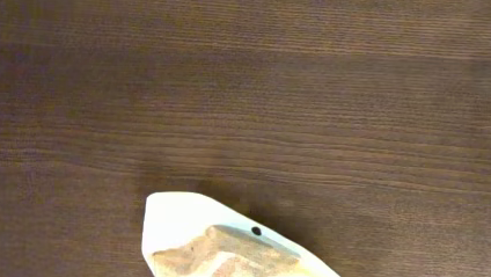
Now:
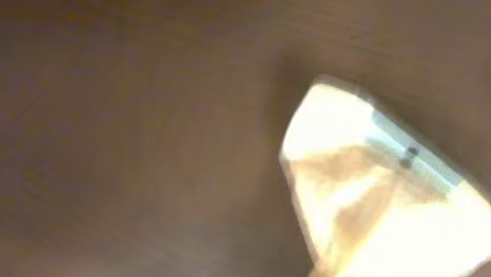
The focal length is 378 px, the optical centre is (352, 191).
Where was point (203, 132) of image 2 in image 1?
[86, 249]
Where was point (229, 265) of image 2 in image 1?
out of view
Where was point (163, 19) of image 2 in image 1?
[39, 157]
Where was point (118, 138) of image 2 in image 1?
[12, 272]
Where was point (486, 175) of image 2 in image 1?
[342, 230]
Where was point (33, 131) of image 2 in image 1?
out of view
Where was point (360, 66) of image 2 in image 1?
[212, 159]
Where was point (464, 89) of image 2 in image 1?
[306, 157]
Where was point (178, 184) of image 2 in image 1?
out of view
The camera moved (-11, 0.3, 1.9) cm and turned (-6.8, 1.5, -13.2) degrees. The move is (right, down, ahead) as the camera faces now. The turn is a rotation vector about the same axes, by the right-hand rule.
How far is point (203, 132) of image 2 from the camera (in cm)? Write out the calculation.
Match in image 1: (86, 249)
Lens distortion: small
Without the rotation = (86, 249) rotated by (6.8, -1.5, 13.2) degrees = (70, 141)
Shift in x = 70 - 203 = -133 px
Pixels from centre = 70 - 352 = -282 px
Depth = (focal length * move right - pixels from centre * move ahead) / shift = (378 * (-11) - (-282) * 1.9) / (-133) = (-4158 - (-535.8)) / (-133) = -3622.2 / (-133) = 27.2 cm
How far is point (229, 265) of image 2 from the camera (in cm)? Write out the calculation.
Match in image 1: out of view, so can't triangulate
Depth ~ 26.2 cm
